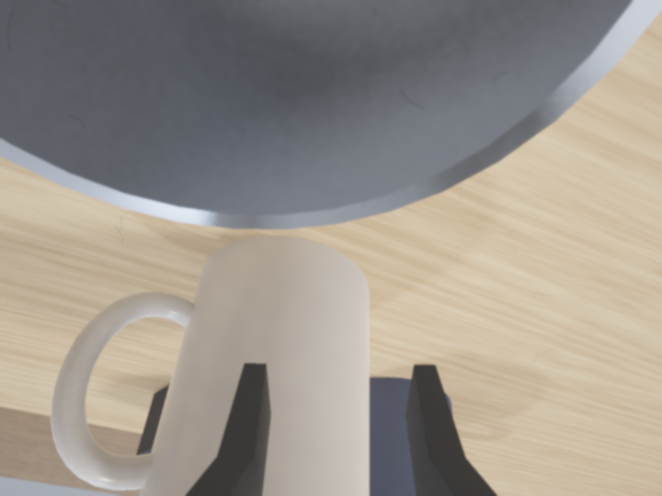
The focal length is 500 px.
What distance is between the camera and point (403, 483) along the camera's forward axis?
25.5 centimetres

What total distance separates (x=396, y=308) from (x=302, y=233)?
66 millimetres

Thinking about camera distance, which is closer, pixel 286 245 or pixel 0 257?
pixel 286 245

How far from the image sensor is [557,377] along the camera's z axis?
284mm

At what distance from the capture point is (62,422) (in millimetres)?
157

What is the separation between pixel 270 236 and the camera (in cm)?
20.3

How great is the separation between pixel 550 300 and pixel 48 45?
0.712 ft

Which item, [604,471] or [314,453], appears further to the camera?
[604,471]

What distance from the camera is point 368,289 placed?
0.225 m

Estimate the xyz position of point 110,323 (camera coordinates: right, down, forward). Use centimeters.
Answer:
(-7.9, 2.7, 18.2)

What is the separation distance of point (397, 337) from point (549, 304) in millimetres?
74

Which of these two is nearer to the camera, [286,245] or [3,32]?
[3,32]

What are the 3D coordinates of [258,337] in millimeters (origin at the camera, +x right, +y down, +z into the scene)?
(-25, 31, 173)

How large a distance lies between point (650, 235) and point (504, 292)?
61 millimetres

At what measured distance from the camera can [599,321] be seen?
9.43 inches

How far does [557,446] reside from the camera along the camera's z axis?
0.363 m

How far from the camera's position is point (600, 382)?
0.286m
